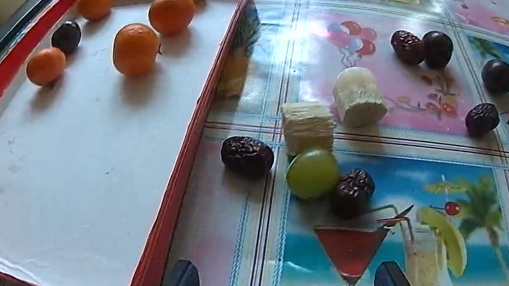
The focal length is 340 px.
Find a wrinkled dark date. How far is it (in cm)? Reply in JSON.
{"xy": [247, 156], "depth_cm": 16.0}
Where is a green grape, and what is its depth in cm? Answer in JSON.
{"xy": [312, 173], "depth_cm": 15.3}
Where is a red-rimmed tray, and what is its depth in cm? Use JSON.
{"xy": [204, 94], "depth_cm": 16.2}
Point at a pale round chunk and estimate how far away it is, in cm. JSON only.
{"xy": [360, 97], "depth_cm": 17.2}
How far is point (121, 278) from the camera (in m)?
0.14
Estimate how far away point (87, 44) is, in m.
0.24
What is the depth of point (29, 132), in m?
0.19
